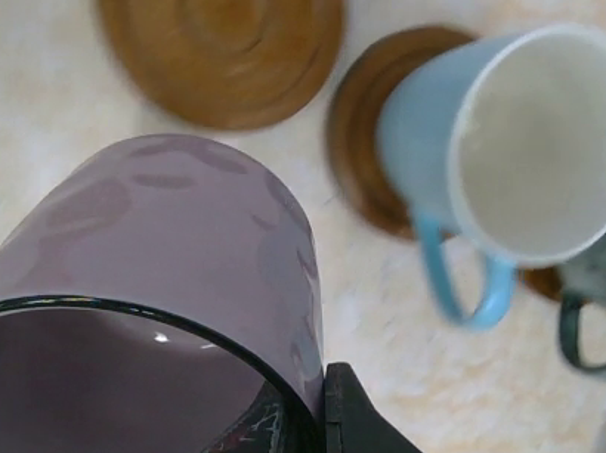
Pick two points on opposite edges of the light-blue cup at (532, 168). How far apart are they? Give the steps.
Real span ≈ 8.7 cm
Endpoints: (481, 40), (567, 256)
Apparent span = √((567 - 481)² + (256 - 40)²) = 232 px
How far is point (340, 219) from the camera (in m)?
0.308
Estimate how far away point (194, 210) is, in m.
0.127
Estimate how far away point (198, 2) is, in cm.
25.3
